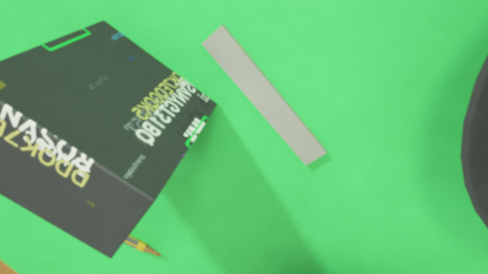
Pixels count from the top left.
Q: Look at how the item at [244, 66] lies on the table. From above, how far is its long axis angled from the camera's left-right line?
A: 48°.
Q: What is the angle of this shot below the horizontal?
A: 61°.
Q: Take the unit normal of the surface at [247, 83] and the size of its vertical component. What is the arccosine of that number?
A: 0°.
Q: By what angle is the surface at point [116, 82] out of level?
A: 90°.
